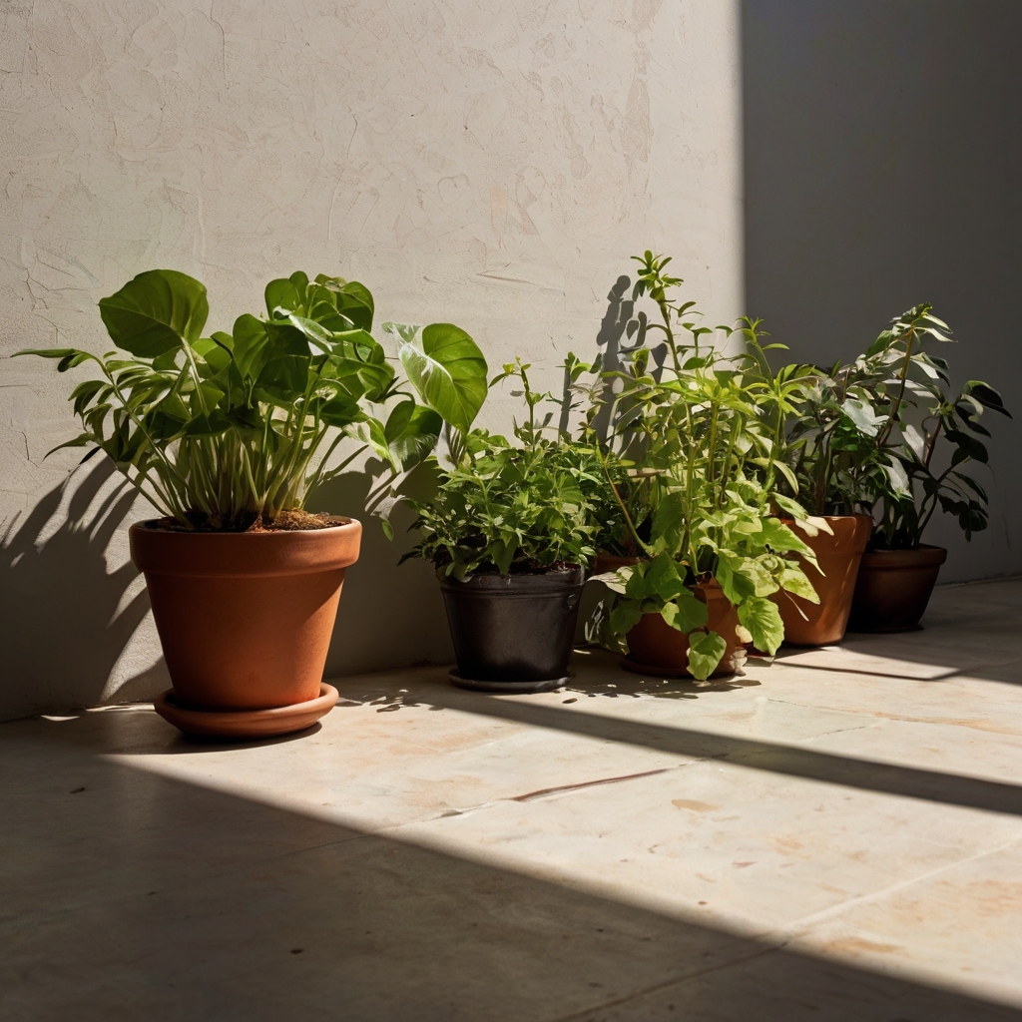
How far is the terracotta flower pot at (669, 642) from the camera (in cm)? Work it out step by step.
Endpoints: (627, 643), (746, 644)
Real size ≈ 28.2 cm
Apparent size = √((746 − 627)² + (644 − 643)²) = 119 px
Focal length ≈ 1240 px
Depth = focal length × real size / apparent size = 1240 × 28.2 / 119 = 293.8 cm
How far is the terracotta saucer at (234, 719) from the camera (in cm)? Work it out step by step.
Endpoints: (154, 708), (337, 700)
Real size ≈ 34.4 cm
Apparent size = √((337 − 154)² + (708 − 700)²) = 183 px
Depth = focal length × real size / apparent size = 1240 × 34.4 / 183 = 233.1 cm
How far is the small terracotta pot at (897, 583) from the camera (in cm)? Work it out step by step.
Endpoints: (847, 628), (945, 549)
Real size ≈ 36.1 cm
Apparent size = √((945 − 847)² + (628 − 549)²) = 126 px
Depth = focal length × real size / apparent size = 1240 × 36.1 / 126 = 355.3 cm
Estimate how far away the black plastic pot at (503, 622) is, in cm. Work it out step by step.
Endpoints: (439, 585), (582, 585)
Real size ≈ 32.1 cm
Apparent size = 582 − 439 = 143 px
Depth = focal length × real size / apparent size = 1240 × 32.1 / 143 = 278.3 cm
